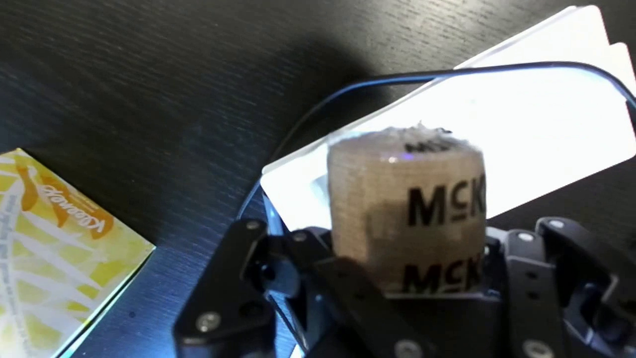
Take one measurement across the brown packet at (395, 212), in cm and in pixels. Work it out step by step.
Physical size ~ 5.0 cm
Opposite edges: (331, 215), (486, 208)
Size in the image = sqrt((486 - 331)**2 + (215 - 208)**2) = 155 px
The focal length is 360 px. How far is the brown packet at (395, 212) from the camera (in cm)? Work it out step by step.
Distance = focal length * physical size / size in the image = 360 * 5.0 / 155 = 11.6 cm
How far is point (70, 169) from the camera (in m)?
0.25
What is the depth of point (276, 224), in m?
0.25
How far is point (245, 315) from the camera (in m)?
0.09
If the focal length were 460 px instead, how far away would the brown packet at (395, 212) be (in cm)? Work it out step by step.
Distance = focal length * physical size / size in the image = 460 * 5.0 / 155 = 14.8 cm
